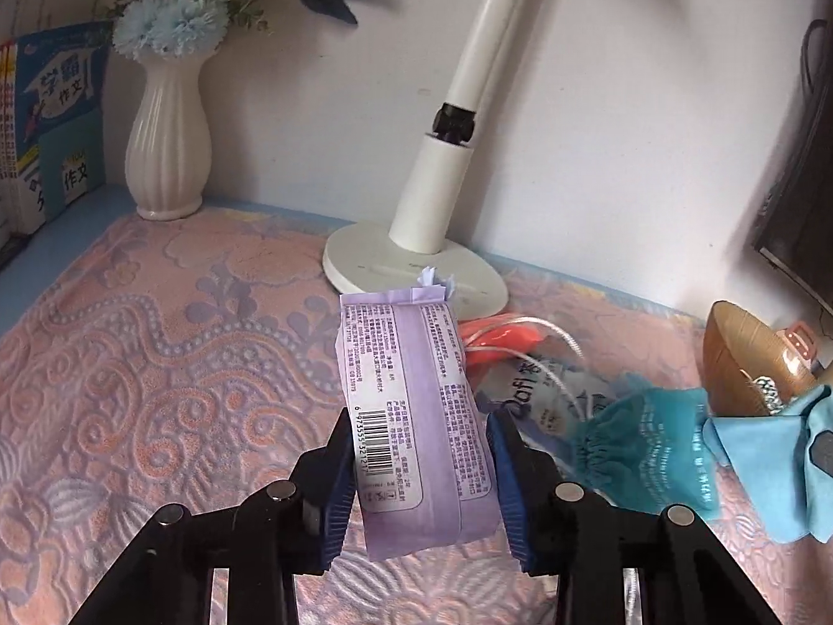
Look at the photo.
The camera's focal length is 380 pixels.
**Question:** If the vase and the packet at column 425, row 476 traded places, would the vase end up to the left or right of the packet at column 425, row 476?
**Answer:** right

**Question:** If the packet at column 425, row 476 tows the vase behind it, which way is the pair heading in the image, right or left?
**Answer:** right

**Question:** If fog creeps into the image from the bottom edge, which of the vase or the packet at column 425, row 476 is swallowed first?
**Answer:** the packet

